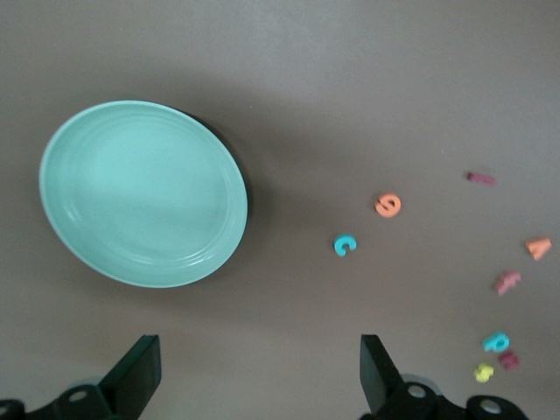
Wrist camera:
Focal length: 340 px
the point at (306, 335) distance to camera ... 44.1 centimetres
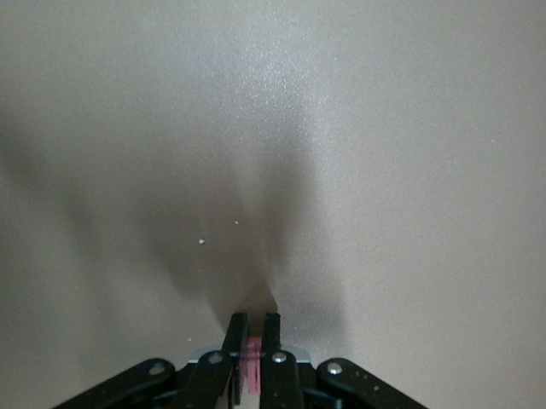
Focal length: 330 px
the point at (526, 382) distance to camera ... 17.9 centimetres
